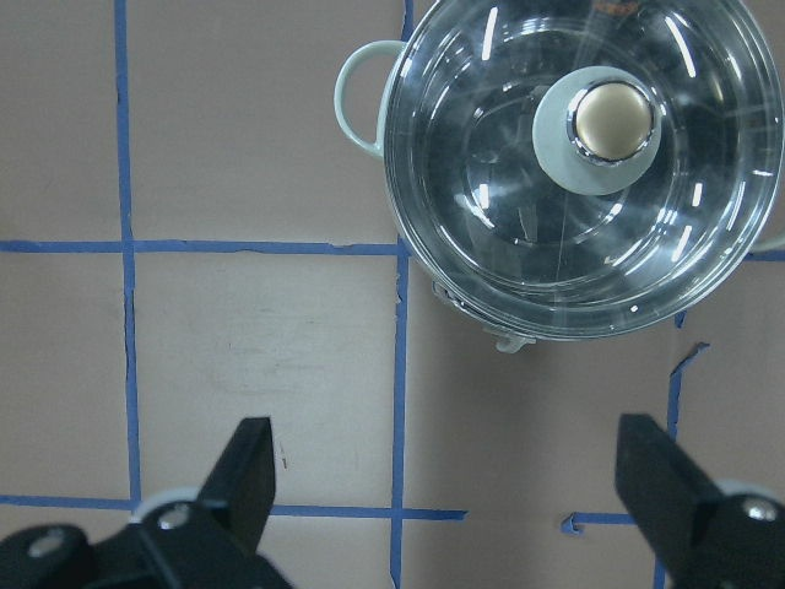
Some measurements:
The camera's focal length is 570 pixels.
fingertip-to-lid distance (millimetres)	186
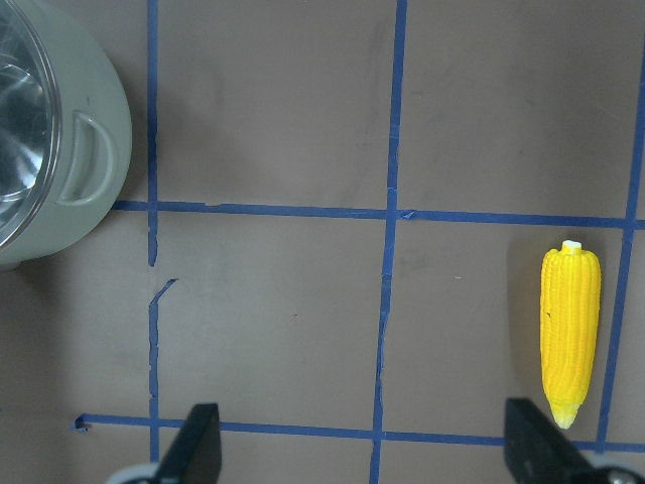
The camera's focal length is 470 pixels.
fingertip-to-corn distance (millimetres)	344
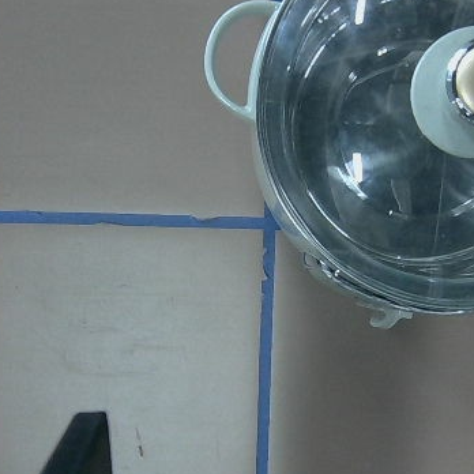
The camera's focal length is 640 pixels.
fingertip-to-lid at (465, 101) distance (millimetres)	215
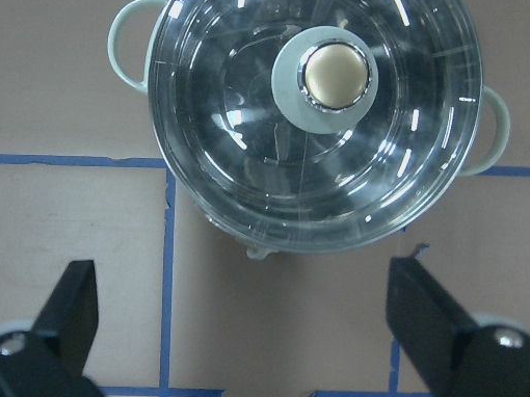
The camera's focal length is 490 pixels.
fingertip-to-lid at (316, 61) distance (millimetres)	167
